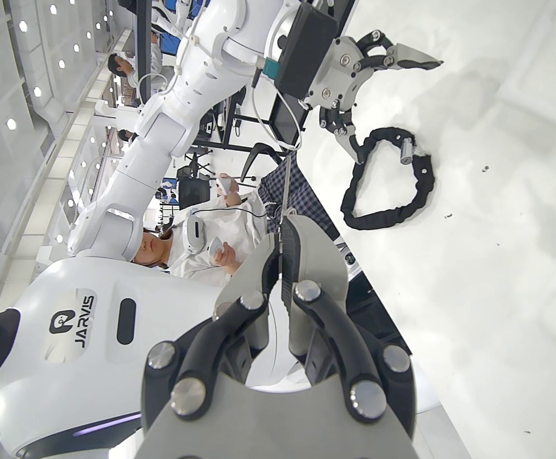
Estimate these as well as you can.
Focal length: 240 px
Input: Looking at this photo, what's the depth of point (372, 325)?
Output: 88.3 centimetres
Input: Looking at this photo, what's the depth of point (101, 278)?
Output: 34.7 centimetres
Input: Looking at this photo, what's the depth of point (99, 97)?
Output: 505.6 centimetres
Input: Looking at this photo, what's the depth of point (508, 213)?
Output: 28.9 centimetres
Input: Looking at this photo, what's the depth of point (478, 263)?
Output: 32.3 centimetres
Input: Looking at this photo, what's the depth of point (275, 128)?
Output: 143.2 centimetres
